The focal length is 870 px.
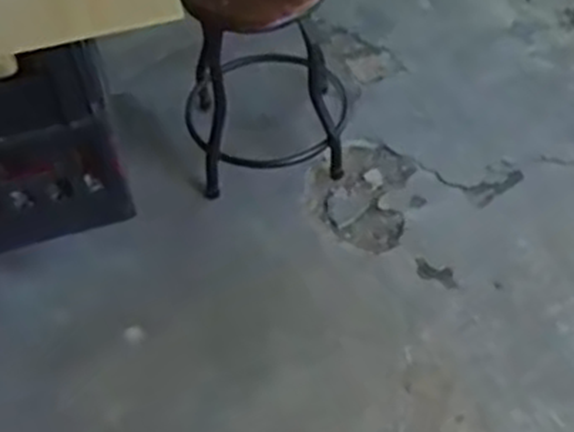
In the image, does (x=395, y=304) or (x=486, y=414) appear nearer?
(x=486, y=414)

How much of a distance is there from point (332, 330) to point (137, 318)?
0.333m

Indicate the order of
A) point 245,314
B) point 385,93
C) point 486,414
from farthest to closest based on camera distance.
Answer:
point 385,93
point 245,314
point 486,414

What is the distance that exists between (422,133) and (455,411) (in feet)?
1.812

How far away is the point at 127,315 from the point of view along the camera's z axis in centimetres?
150.8

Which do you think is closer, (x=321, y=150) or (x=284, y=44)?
(x=321, y=150)

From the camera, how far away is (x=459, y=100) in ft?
5.376

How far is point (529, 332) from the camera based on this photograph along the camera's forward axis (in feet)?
4.743

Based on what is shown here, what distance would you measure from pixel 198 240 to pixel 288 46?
19.62 inches

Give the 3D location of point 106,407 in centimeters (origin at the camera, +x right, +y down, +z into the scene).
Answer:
(-27.7, 29.2, 136.6)

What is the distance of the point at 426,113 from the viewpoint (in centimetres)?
162.5

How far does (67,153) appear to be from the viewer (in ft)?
4.827

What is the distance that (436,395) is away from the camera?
132.6 cm

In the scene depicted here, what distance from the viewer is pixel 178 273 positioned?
1.548 metres

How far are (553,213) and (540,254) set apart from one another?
0.091 metres

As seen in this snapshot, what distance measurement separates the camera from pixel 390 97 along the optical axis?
1660 mm

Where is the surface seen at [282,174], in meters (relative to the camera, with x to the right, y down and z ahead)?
(-0.007, -0.076, 1.593)

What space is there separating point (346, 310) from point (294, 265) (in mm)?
130

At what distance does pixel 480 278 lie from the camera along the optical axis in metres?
1.509

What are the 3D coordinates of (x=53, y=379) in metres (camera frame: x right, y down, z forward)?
(-0.373, 0.261, 1.425)

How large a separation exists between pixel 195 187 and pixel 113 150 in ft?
0.567

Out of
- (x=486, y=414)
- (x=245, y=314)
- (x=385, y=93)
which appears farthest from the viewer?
(x=385, y=93)

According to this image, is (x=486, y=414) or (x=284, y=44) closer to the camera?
(x=486, y=414)
